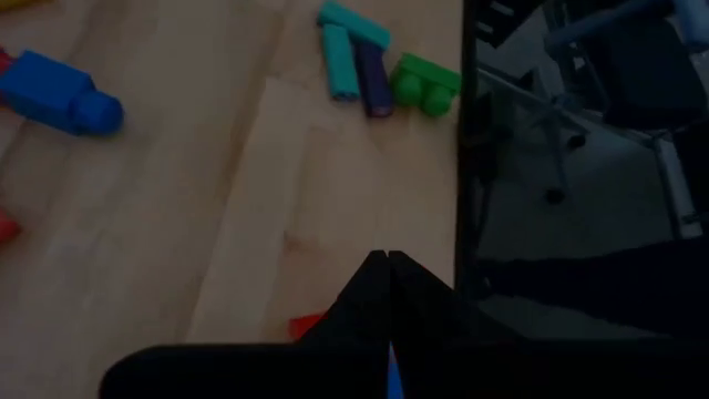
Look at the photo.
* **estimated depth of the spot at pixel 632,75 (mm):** 1096
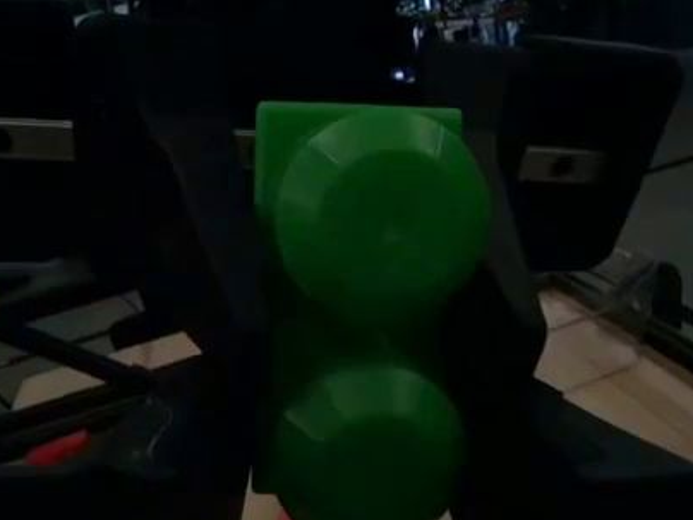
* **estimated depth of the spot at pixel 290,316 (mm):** 80
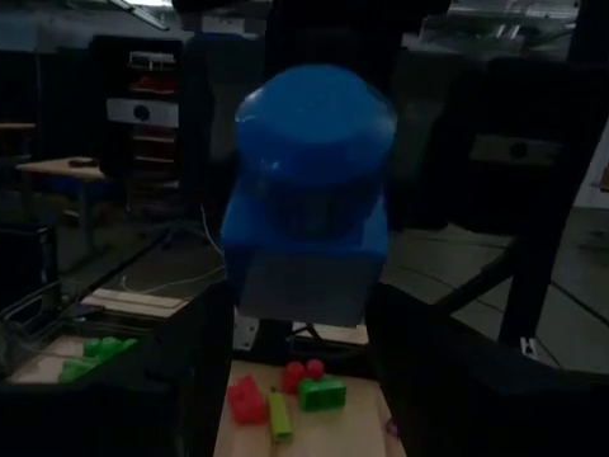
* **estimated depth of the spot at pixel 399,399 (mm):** 89
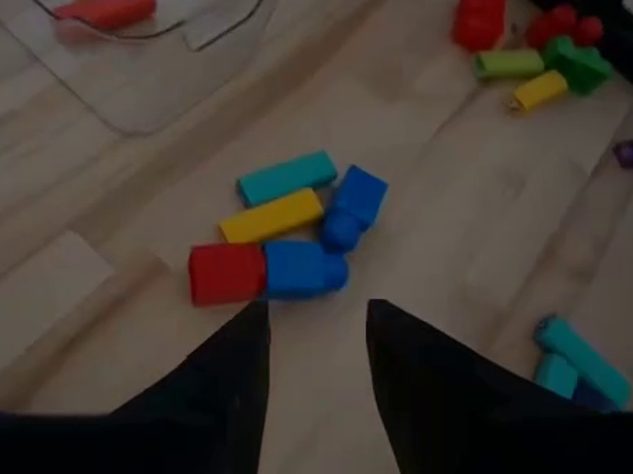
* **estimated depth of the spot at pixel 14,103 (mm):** 300
